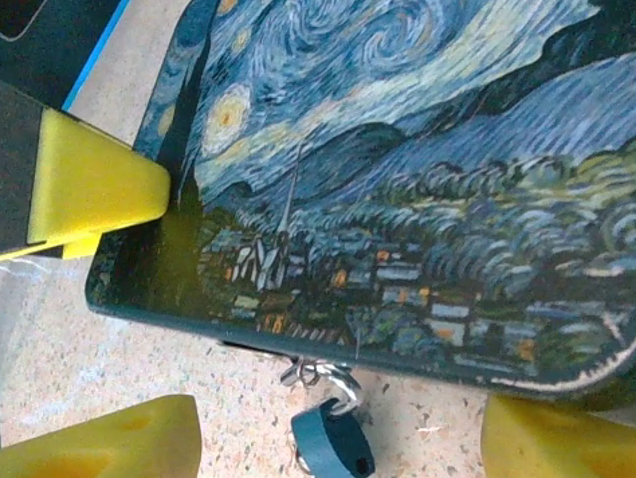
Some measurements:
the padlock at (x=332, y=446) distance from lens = 153 mm
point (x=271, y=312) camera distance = 109 mm
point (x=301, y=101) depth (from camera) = 127 mm
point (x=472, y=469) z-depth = 144 mm
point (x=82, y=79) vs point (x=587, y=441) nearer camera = point (x=587, y=441)
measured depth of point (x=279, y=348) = 105 mm
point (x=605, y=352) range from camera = 63 mm
